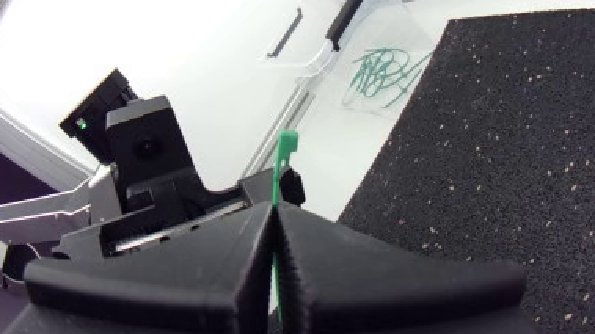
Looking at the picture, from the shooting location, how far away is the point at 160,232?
7.65 inches

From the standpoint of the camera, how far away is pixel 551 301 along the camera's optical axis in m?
0.217

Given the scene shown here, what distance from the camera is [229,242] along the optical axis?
68 mm

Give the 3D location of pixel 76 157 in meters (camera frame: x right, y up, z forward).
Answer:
(-0.504, 0.006, 0.706)

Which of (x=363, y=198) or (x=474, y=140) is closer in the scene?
(x=474, y=140)

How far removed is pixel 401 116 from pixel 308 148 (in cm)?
26.2

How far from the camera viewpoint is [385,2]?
0.484m

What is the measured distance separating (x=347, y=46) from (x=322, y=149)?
246mm

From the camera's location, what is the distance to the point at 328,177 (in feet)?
1.999

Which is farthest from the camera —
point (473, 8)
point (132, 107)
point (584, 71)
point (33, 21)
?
point (33, 21)

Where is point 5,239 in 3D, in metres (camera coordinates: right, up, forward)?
(-0.350, -0.104, 0.322)

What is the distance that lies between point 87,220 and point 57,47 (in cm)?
56.2

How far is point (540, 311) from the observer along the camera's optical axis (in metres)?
0.221

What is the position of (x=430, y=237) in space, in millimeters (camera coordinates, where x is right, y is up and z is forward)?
(142, -79, 361)

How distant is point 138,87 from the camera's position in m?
0.718

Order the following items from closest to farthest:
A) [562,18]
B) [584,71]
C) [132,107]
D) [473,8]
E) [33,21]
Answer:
[132,107]
[584,71]
[562,18]
[473,8]
[33,21]

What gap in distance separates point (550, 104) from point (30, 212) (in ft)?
1.844

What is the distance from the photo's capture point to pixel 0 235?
31.8 cm

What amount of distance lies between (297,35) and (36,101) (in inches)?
24.05

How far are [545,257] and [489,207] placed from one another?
86mm

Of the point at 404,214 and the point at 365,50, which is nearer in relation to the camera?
the point at 404,214

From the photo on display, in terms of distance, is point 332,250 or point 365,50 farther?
point 365,50

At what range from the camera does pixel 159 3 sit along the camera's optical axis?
0.682 metres
